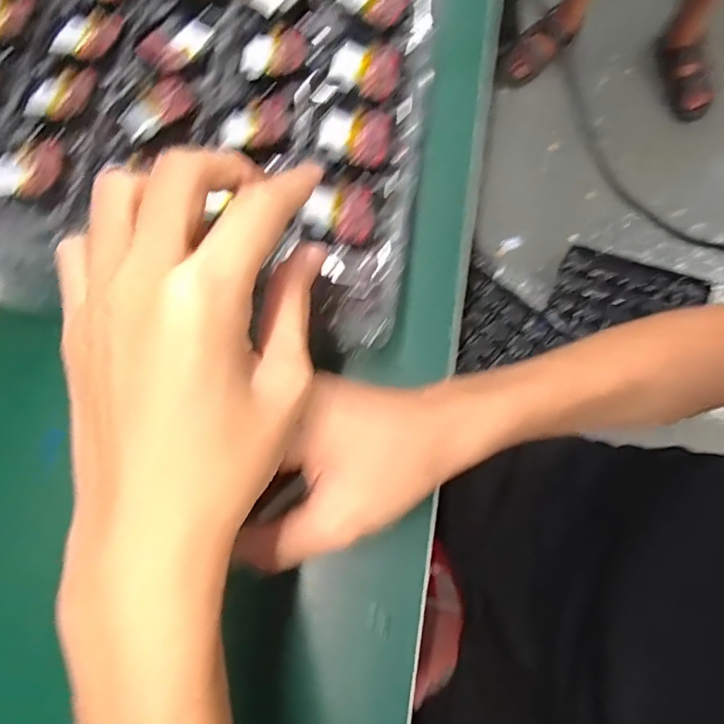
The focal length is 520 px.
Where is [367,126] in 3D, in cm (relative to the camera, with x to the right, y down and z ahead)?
(0.3, -12.7, 28.1)

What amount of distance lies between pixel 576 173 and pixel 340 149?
1.083 m

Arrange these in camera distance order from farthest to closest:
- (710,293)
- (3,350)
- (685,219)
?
(685,219)
(710,293)
(3,350)

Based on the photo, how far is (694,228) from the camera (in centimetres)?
112.5

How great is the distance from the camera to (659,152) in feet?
4.074

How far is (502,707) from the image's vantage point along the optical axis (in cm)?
44.6

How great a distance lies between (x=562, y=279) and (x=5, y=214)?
100.4 centimetres

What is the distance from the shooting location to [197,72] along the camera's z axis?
0.978 ft

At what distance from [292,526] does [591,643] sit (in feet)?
1.166

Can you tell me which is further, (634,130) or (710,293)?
(634,130)

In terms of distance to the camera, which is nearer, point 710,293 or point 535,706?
point 535,706

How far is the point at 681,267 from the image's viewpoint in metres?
1.046

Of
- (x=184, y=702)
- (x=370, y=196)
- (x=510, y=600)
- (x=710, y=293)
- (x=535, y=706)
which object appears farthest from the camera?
(x=710, y=293)

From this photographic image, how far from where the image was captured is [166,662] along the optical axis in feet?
0.543

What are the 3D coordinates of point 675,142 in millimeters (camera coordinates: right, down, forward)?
(742, -518, 1229)

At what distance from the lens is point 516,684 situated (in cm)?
44.9

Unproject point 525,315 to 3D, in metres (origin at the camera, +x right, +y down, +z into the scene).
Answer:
(0.326, -0.092, 1.038)

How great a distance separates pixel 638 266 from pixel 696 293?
0.383ft

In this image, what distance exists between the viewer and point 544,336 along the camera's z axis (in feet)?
3.343

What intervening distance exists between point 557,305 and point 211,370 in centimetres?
100.7

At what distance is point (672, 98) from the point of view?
3.876 feet
